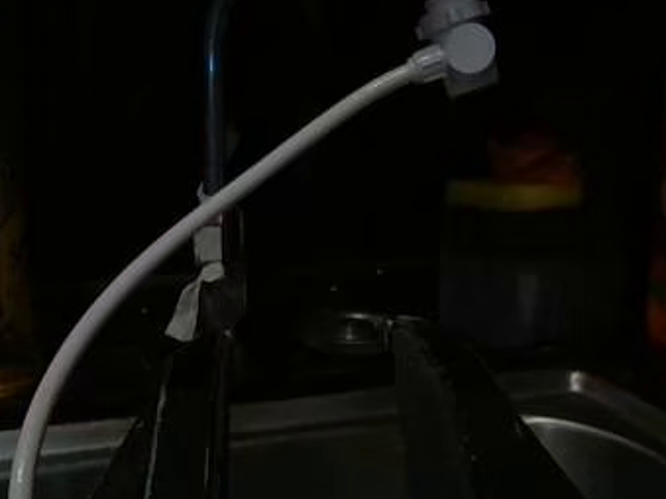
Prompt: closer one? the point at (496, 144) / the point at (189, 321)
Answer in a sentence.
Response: I'd say the point at (189, 321).

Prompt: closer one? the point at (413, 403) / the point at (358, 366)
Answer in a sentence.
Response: I'd say the point at (413, 403).

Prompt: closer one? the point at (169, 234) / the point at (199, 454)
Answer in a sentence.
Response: I'd say the point at (199, 454).

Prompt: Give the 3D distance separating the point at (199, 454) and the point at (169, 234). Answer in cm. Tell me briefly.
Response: Looks like 34.3 cm.

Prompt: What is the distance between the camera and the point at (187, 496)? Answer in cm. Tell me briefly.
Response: 7.2 cm, roughly.

